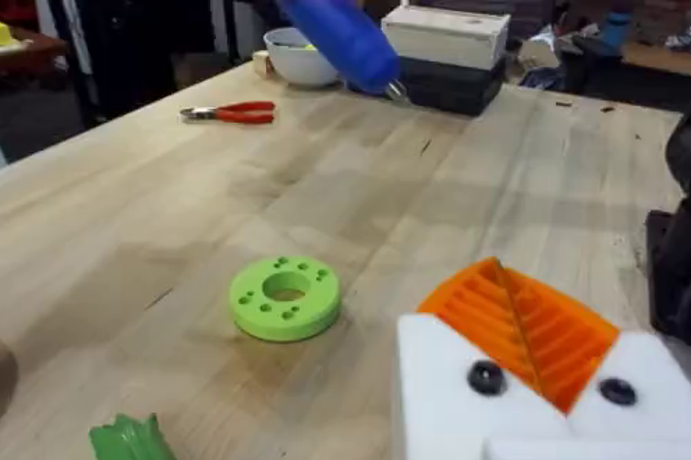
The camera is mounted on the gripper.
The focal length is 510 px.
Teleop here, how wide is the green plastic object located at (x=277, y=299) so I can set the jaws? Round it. 0.09 metres.
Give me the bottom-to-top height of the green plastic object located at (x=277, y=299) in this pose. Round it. 0.02 metres.
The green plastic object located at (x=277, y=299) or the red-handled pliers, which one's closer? The green plastic object.
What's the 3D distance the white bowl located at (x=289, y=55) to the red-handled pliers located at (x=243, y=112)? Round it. 0.14 metres.
